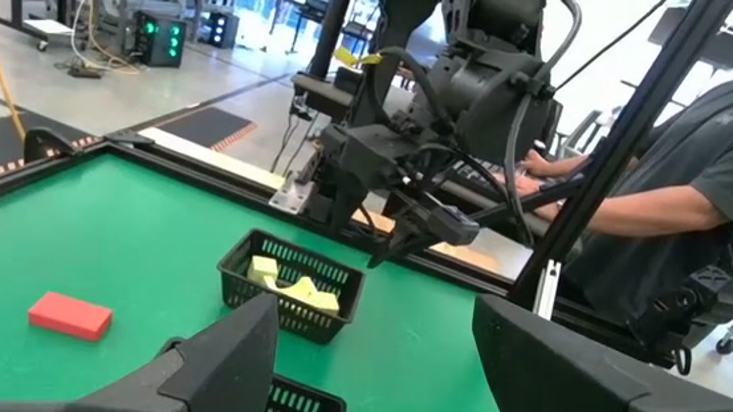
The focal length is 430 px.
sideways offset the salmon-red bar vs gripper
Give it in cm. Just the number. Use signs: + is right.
-26.4
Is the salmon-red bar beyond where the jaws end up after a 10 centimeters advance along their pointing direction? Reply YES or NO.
YES
